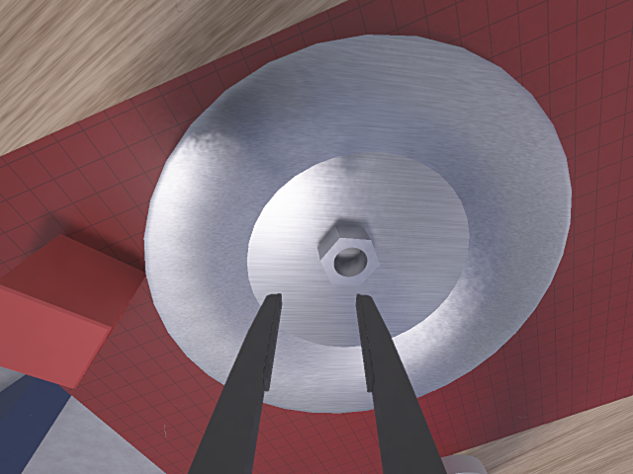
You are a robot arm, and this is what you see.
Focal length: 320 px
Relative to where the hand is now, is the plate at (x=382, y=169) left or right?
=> Right
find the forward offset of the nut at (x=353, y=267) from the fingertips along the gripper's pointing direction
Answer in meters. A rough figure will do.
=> Approximately 0.07 m
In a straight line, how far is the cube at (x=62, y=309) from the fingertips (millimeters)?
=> Approximately 126 mm
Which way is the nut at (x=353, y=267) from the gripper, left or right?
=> Right
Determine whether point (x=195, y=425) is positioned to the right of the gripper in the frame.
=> No
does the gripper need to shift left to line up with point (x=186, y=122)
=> Yes
